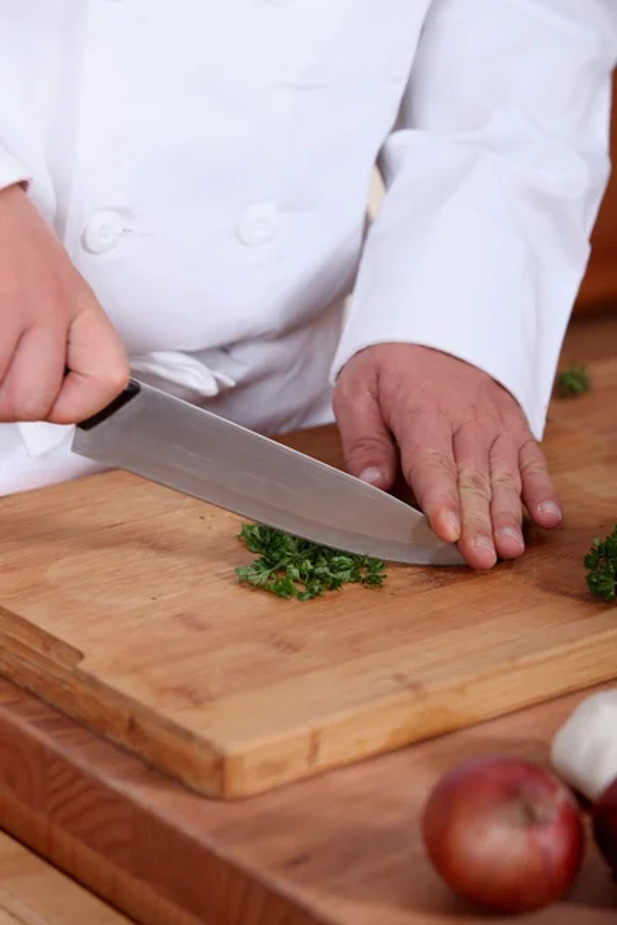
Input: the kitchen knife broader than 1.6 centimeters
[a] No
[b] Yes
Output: b
